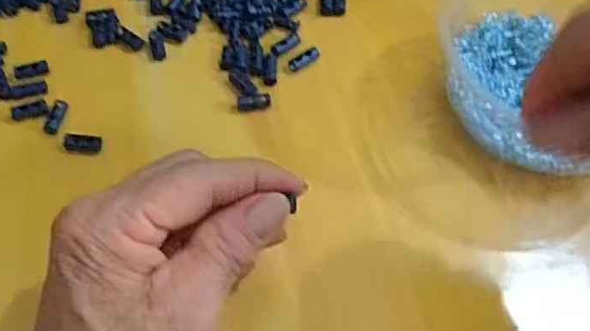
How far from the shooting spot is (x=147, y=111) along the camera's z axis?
12.01 inches

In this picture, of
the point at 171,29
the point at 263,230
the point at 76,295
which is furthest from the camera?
the point at 171,29

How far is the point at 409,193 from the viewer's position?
0.29 meters

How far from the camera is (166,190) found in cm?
19.5

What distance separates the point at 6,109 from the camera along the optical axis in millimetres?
293

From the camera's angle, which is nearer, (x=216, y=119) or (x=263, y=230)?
(x=263, y=230)

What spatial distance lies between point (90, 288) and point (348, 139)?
0.16 metres

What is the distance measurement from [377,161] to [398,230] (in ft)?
0.13

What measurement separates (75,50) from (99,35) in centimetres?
1.6

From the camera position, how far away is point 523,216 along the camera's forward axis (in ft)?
0.94

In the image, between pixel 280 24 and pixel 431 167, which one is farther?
pixel 280 24

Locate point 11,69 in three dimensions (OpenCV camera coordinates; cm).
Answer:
(-15.6, -5.3, 30.7)

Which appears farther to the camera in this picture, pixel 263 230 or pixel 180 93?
pixel 180 93

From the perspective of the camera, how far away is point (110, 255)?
18.4 centimetres

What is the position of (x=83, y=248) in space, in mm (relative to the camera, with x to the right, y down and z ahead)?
(-69, 27, 183)

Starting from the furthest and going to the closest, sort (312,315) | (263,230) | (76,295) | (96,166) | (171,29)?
(171,29)
(96,166)
(312,315)
(263,230)
(76,295)

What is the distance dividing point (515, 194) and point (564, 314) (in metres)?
0.06

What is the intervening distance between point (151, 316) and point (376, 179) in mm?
146

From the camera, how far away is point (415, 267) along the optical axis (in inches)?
10.57

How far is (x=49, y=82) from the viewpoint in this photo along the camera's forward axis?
30.6cm

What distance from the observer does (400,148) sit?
0.30 meters

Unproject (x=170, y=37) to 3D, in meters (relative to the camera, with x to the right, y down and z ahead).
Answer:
(-0.072, -0.075, 0.328)

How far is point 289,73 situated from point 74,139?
0.397 ft
